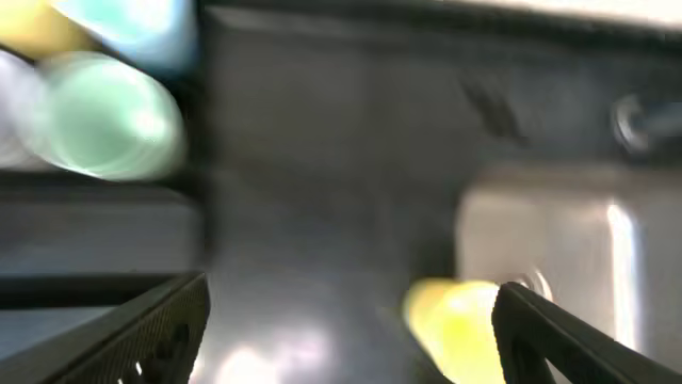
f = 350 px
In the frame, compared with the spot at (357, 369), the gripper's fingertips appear higher.
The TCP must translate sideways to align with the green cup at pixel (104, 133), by 159 millimetres left.
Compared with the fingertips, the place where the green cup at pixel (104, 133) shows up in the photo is higher.
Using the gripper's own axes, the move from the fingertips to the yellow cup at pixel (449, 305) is 76 millimetres right, 111 millimetres down and 122 millimetres forward.
